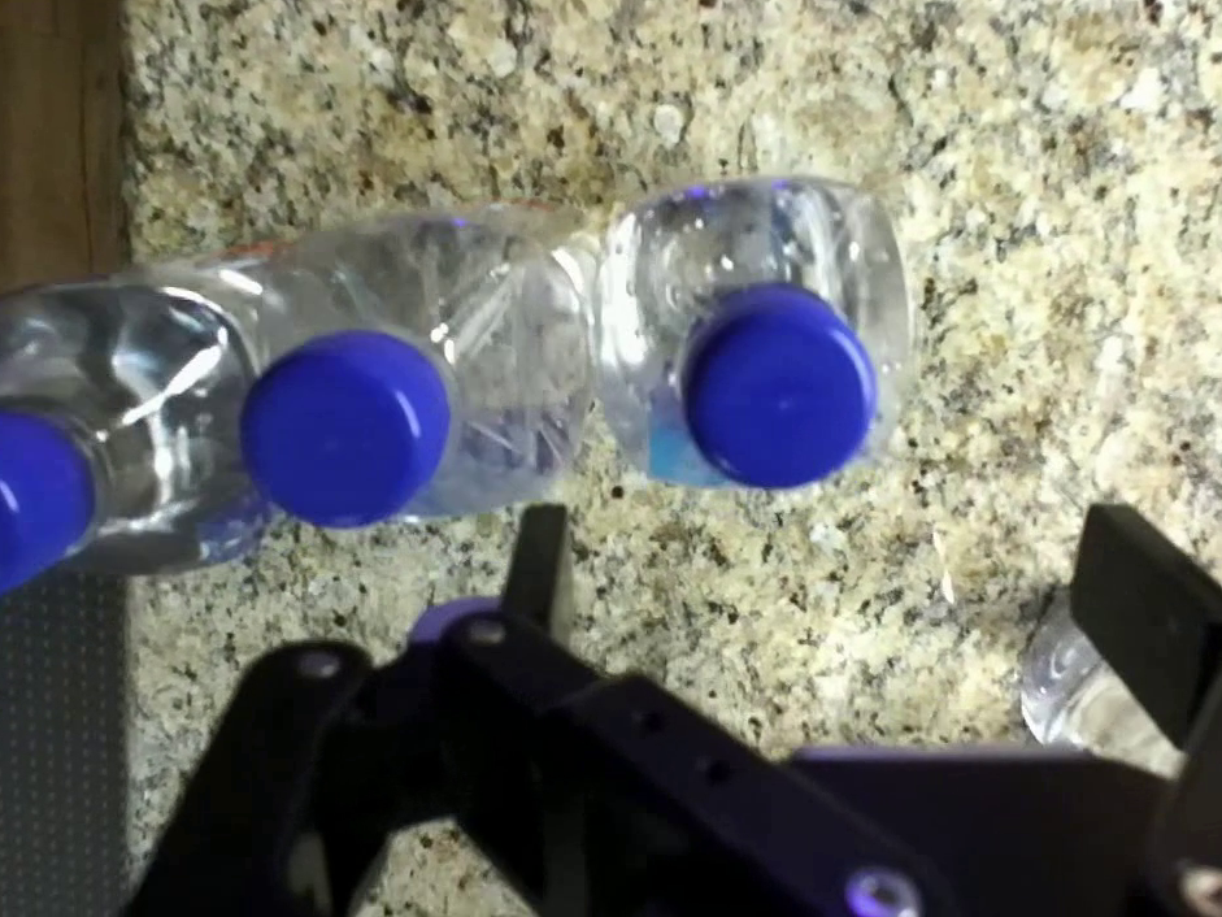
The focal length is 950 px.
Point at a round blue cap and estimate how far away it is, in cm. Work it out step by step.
Position in the image: (777, 376)
Edges: (779, 283), (779, 487)
Size in pixels = 487 − 283 = 204 px
Physical size ≈ 3.1 cm
Distance = focal length × physical size / size in pixels = 950 × 3.1 / 204 = 14.4 cm
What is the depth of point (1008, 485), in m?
0.336
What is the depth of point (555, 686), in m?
0.102
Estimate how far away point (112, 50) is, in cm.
109.7
